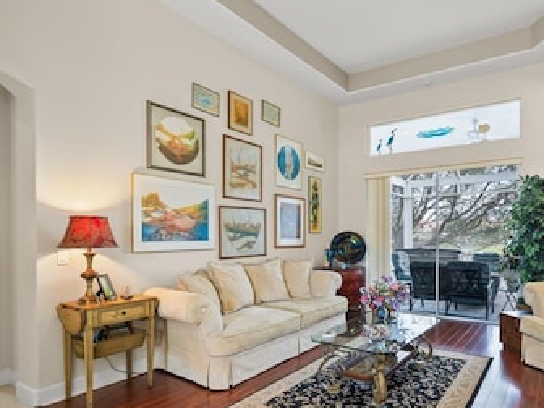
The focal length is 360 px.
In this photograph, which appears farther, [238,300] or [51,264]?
[238,300]

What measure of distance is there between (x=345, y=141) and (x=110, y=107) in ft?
12.5

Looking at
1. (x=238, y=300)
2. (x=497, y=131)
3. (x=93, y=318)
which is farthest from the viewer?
(x=497, y=131)

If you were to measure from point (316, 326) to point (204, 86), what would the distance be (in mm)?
3003

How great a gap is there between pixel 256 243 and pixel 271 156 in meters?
1.24

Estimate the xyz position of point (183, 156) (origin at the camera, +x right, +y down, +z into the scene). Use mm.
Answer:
(-853, -475, 4216)

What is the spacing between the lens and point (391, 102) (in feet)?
19.1

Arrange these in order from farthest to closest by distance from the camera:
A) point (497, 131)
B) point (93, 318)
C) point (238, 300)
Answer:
point (497, 131)
point (238, 300)
point (93, 318)

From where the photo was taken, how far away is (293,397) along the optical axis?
2794mm

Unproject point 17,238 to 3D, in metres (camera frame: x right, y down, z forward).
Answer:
(-1.99, 0.32, 3.46)

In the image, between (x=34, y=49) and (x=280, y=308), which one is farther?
(x=280, y=308)

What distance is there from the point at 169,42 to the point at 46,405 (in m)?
3.45

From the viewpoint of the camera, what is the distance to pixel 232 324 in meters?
3.38

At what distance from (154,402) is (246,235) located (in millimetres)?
2229

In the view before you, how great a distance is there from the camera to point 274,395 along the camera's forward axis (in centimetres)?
286

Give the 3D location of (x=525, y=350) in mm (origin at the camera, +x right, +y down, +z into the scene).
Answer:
(2537, 1468, 3041)

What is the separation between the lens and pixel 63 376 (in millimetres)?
3251

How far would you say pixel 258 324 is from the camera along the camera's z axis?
11.1 feet

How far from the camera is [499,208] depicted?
15.9 ft

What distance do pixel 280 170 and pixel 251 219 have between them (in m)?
0.91

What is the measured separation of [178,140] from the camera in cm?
418

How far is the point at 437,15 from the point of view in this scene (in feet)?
13.7

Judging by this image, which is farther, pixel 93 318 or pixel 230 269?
pixel 230 269
